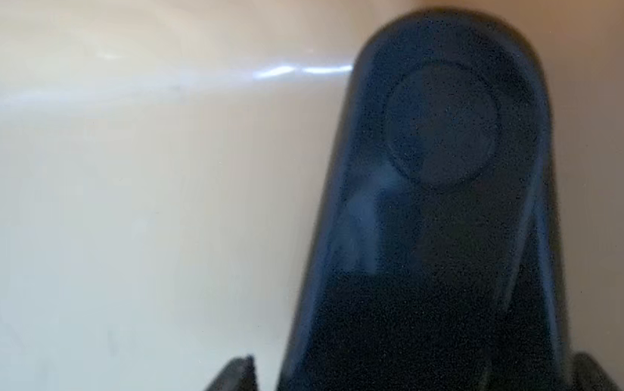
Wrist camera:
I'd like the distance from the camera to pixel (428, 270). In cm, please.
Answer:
The camera sees pixel (428, 270) at a depth of 7.9 centimeters.
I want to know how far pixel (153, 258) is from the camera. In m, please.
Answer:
From the viewpoint of this photo, pixel (153, 258) is 0.132 meters away.
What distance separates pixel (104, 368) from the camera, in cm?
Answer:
Relative to the camera, pixel (104, 368) sits at a depth of 14.3 centimeters.
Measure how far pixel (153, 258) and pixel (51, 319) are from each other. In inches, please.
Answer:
The actual distance between pixel (153, 258) and pixel (51, 319) is close to 1.3 inches.
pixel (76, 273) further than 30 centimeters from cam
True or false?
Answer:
false
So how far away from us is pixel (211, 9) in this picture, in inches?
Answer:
Measured from the camera, pixel (211, 9) is 4.5 inches away.
